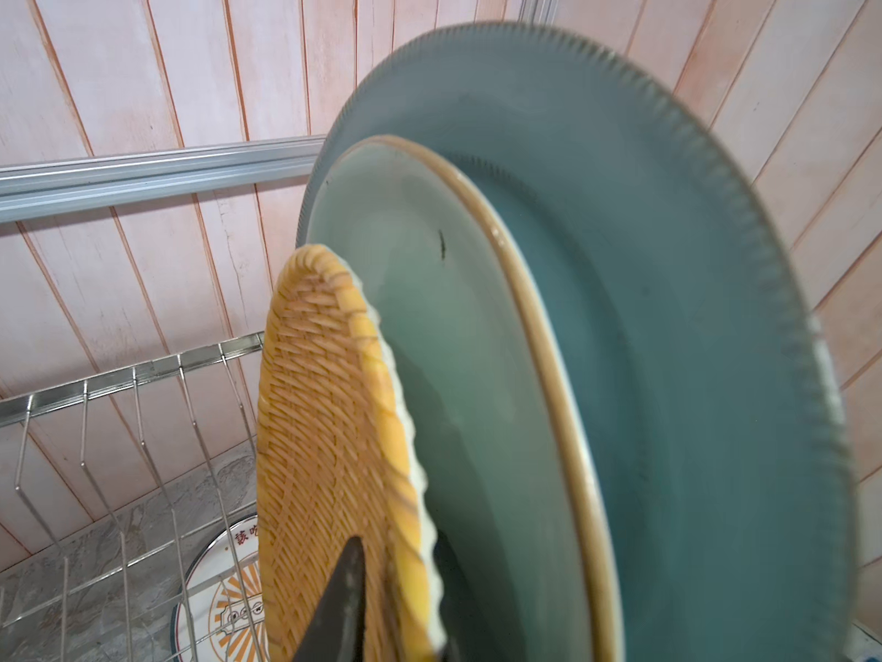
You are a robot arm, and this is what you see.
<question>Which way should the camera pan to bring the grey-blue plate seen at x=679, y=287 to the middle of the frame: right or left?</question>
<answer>Right</answer>
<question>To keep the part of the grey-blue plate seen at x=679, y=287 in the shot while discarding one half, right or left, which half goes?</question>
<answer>Left</answer>
